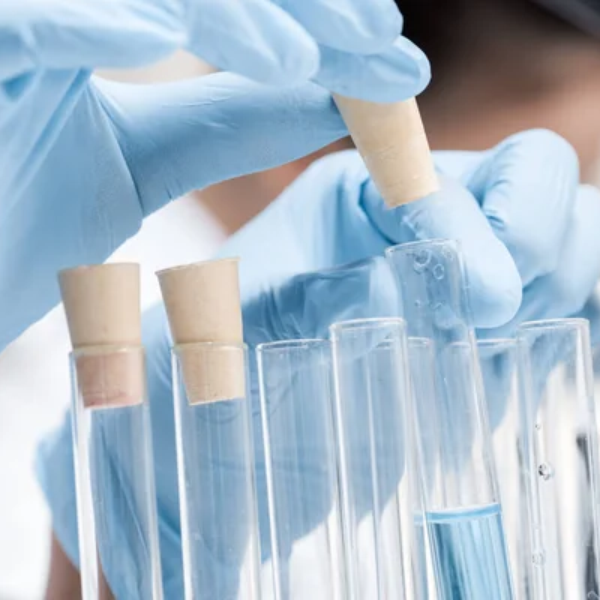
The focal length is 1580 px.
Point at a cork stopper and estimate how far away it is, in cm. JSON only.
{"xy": [105, 333], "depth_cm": 31.6}
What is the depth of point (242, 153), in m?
0.397
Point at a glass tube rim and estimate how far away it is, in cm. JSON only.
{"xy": [368, 324], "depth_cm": 32.7}
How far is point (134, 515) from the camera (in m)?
0.317
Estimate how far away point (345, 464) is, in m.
0.330
